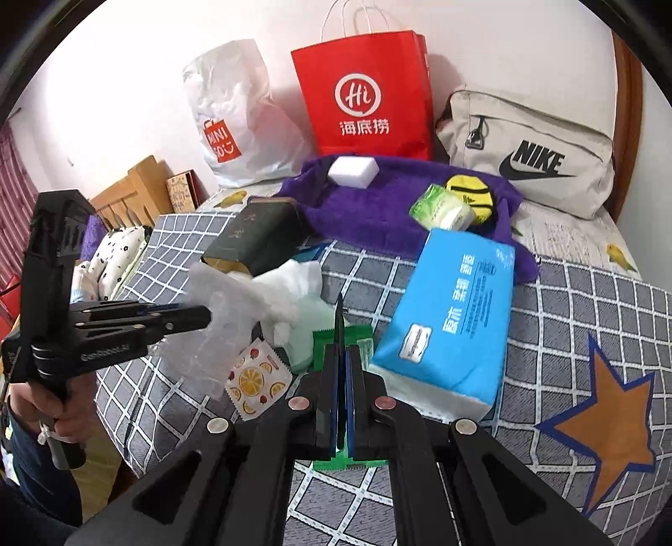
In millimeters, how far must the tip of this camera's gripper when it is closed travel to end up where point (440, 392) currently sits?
66

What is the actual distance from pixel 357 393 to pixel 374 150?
1.510 feet

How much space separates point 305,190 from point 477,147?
11.77 inches

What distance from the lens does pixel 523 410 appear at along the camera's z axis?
0.15 m

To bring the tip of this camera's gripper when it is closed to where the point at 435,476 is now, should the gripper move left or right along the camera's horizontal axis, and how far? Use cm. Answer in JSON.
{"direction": "right", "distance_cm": 2.1}

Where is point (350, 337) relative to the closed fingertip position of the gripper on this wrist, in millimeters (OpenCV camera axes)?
(6, 9, 98)

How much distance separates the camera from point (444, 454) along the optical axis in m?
0.06

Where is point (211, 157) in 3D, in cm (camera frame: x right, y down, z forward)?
(-29.5, -29.0, 48.1)

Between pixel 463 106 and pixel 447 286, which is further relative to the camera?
pixel 463 106

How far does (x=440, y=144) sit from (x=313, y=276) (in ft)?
1.23

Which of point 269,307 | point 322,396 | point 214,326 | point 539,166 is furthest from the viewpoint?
point 539,166

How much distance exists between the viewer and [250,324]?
0.22 m

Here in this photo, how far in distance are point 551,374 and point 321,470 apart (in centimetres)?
21.3

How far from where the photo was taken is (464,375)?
0.455 feet

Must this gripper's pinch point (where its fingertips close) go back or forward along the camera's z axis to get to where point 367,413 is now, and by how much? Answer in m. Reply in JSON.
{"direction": "back", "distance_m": 0.054}

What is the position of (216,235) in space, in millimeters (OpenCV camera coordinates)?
(-212, -85, 396)

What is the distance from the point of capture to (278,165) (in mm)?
475

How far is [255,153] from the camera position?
1.442 ft

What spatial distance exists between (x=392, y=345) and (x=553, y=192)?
0.39 m

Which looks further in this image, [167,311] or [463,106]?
[463,106]

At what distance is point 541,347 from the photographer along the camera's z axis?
0.605 ft

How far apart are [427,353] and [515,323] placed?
0.409 feet

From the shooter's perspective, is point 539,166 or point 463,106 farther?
point 463,106

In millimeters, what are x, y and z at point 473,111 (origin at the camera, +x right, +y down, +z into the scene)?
(221, -292, 319)

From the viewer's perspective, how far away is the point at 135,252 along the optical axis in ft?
3.04

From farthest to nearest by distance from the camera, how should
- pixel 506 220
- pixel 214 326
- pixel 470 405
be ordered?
pixel 506 220 > pixel 214 326 > pixel 470 405

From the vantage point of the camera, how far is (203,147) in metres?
0.48
